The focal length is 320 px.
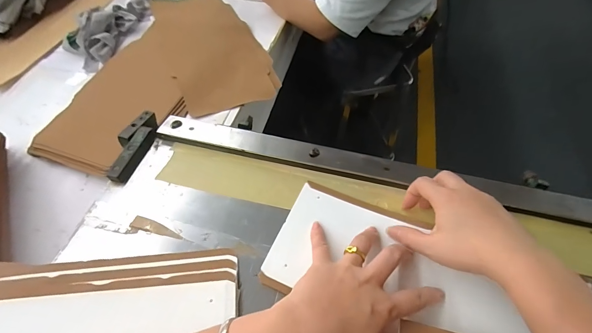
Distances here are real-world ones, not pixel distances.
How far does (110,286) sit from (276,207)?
177mm

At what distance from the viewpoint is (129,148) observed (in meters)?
0.39

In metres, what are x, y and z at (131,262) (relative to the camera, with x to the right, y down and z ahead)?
(-0.165, 0.097, 0.319)

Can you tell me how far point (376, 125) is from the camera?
1514 mm

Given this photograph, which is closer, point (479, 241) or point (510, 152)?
point (479, 241)

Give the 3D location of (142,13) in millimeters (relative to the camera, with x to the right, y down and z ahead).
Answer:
(-377, -377, 781)

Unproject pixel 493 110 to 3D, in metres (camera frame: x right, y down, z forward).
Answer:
(1.230, -0.350, 1.973)

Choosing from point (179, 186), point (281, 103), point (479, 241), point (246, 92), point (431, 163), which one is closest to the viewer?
point (479, 241)

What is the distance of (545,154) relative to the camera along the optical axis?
1.98 meters

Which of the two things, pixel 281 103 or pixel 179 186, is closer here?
pixel 179 186

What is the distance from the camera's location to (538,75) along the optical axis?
1711 mm

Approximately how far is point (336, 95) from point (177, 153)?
0.78 m

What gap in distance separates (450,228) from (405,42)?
0.79 metres

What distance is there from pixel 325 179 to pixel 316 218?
0.06 meters

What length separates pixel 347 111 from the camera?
114.3 centimetres

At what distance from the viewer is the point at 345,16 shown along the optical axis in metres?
0.72

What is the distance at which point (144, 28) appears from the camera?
29.51 inches

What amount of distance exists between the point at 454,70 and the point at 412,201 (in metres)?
2.18

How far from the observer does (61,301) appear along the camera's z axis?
0.935 ft

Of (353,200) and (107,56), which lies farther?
(107,56)

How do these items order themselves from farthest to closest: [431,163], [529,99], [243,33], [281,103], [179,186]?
[529,99]
[431,163]
[281,103]
[243,33]
[179,186]

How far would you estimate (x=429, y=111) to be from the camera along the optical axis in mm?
1676

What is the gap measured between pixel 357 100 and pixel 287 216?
1309 mm
